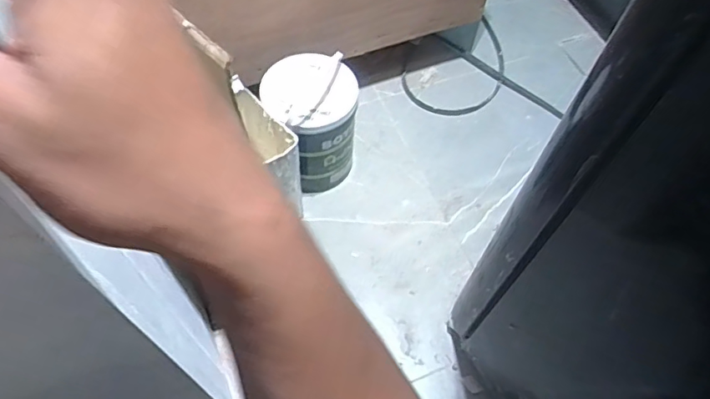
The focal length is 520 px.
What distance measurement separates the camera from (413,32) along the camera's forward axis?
1058mm

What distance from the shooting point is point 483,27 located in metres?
1.26

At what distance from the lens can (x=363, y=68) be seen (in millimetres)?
1184

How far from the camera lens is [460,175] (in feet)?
3.38

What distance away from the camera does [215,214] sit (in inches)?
6.41

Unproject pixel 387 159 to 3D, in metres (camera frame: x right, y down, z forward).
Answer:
(0.066, -0.081, 1.058)

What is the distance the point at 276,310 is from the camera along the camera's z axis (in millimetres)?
180

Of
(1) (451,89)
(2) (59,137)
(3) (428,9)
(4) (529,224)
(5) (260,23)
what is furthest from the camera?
(1) (451,89)

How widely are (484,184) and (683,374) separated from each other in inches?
19.00

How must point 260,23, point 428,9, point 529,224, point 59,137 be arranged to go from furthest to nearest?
point 428,9 → point 260,23 → point 529,224 → point 59,137

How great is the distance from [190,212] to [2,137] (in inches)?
2.08

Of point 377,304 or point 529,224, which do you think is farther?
point 377,304

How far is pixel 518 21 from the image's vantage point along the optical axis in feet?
4.22

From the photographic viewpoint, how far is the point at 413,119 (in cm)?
111.3

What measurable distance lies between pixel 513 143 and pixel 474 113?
0.11 metres

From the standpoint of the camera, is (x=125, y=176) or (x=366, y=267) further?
(x=366, y=267)

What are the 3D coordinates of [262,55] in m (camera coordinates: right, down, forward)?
(-0.163, -0.254, 0.911)

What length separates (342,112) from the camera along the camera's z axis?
2.858 feet

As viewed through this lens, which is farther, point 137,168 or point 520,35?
point 520,35

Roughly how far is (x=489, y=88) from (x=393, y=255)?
474mm

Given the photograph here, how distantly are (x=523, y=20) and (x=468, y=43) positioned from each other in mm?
184

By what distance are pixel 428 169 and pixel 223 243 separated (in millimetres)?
899

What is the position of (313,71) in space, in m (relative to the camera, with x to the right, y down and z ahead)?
(-0.073, -0.225, 0.908)
